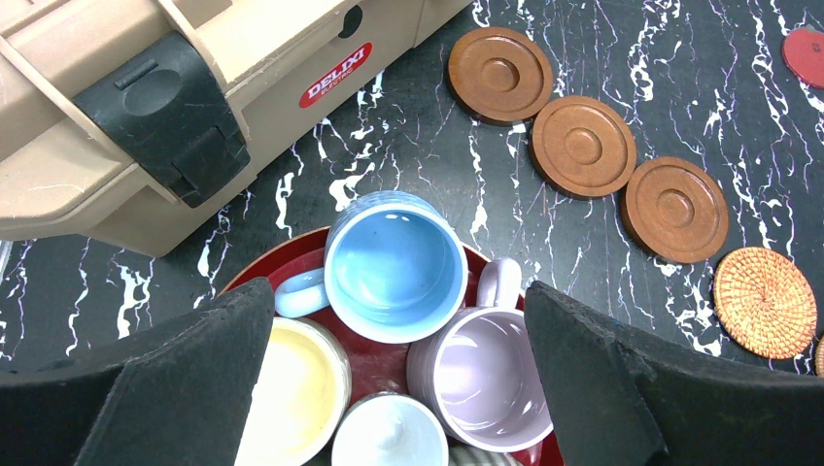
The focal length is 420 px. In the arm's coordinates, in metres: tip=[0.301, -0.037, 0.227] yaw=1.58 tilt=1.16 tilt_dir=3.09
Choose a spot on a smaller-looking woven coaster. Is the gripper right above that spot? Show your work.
Smaller-looking woven coaster: pixel (762, 291)
Spot straight below the gripper: (371, 318)
Gap right in the picture ≈ 0.380 m
Gap up in the picture ≈ 0.036 m
Picture right, in the arm's axes = (cos(yaw), sin(yaw)) = (cos(1.58), sin(1.58)) = (-0.009, 1.000)
Picture up, in the arm's axes = (-sin(yaw), cos(yaw)) = (-1.000, -0.009)
Move = gap right × picture right + gap up × picture up = 0.380 × (-0.009, 1.000) + 0.036 × (-1.000, -0.009) = (-0.039, 0.380) m
Target = tip + move = (0.301, -0.037) + (-0.039, 0.380) = (0.262, 0.343) m
Distance to move = √((-0.039)² + 0.380²) = 0.382 m
Lined up (within 0.02 m)? 0.382 ≥ 0.02, so no
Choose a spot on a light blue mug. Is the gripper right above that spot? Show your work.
Light blue mug: pixel (390, 279)
Spot straight below the gripper: (371, 318)
Gap right in the picture ≈ 0.016 m
Gap up in the picture ≈ 0.035 m
Picture right, in the arm's axes = (cos(yaw), sin(yaw)) = (cos(1.58), sin(1.58)) = (-0.009, 1.000)
Picture up, in the arm's axes = (-sin(yaw), cos(yaw)) = (-1.000, -0.009)
Move = gap right × picture right + gap up × picture up = 0.016 × (-0.009, 1.000) + 0.035 × (-1.000, -0.009) = (-0.035, 0.016) m
Target = tip + move = (0.301, -0.037) + (-0.035, 0.016) = (0.266, -0.021) m
Distance to move = √((-0.035)² + 0.016²) = 0.038 m
Lined up (within 0.02 m)? 0.038 ≥ 0.02, so no
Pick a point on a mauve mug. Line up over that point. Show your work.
Mauve mug: pixel (473, 379)
Spot straight below the gripper: (371, 318)
Gap right in the picture ≈ 0.086 m
Gap up in the picture ≈ -0.042 m
Picture right, in the arm's axes = (cos(yaw), sin(yaw)) = (cos(1.58), sin(1.58)) = (-0.009, 1.000)
Picture up, in the arm's axes = (-sin(yaw), cos(yaw)) = (-1.000, -0.009)
Move = gap right × picture right + gap up × picture up = 0.086 × (-0.009, 1.000) + (-0.042) × (-1.000, -0.009) = (0.041, 0.086) m
Target = tip + move = (0.301, -0.037) + (0.041, 0.086) = (0.342, 0.049) m
Distance to move = √(0.041² + 0.086²) = 0.095 m
Lined up already (within 0.02 m)? 0.095 ≥ 0.02, so no
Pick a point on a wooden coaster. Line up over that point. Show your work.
Wooden coaster: pixel (582, 146)
Spot straight below the gripper: (371, 318)
Gap right in the picture ≈ 0.210 m
Gap up in the picture ≈ 0.177 m
Picture right, in the arm's axes = (cos(yaw), sin(yaw)) = (cos(1.58), sin(1.58)) = (-0.009, 1.000)
Picture up, in the arm's axes = (-sin(yaw), cos(yaw)) = (-1.000, -0.009)
Move = gap right × picture right + gap up × picture up = 0.210 × (-0.009, 1.000) + 0.177 × (-1.000, -0.009) = (-0.179, 0.208) m
Target = tip + move = (0.301, -0.037) + (-0.179, 0.208) = (0.122, 0.171) m
Distance to move = √((-0.179)² + 0.208²) = 0.274 m
Lined up already (within 0.02 m)? 0.274 ≥ 0.02, so no
